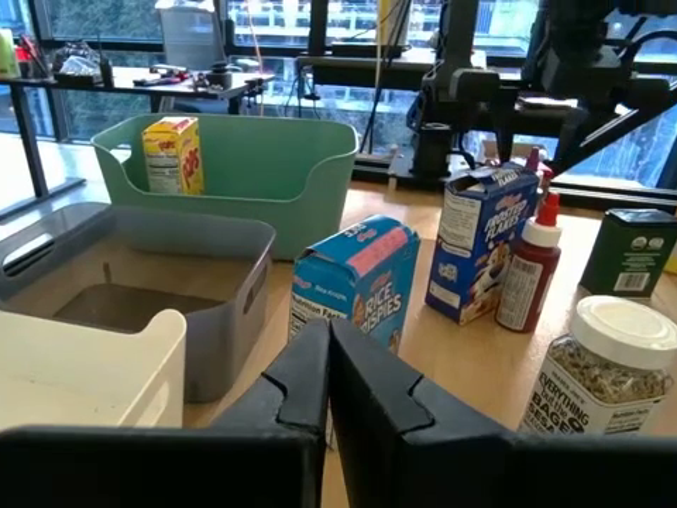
Centering the tool tip on the yellow box near (172, 134) calls for a sideways translation of 13 cm to the left.
Comparing the blue cereal box near (490, 195) with the white-lidded jar near (605, 381), the fingertips are nearer to the white-lidded jar.
The remaining forward travel before the fingers are even with the yellow box near (172, 134) is 40 cm.
The gap between the jaw tips and the grey bin near (106, 263) is about 37 cm.
